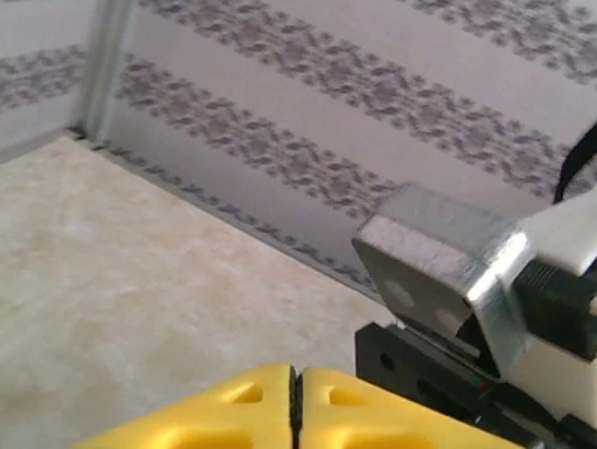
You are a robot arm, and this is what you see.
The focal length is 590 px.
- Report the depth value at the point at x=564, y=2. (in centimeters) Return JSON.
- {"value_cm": 59.1}
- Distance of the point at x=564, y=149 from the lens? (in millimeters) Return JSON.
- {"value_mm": 650}
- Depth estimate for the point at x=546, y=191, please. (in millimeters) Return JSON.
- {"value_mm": 675}
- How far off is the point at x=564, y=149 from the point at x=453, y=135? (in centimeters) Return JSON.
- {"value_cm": 12.1}
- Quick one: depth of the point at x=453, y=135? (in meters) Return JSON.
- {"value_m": 0.682}
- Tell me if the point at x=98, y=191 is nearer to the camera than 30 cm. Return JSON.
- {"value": false}
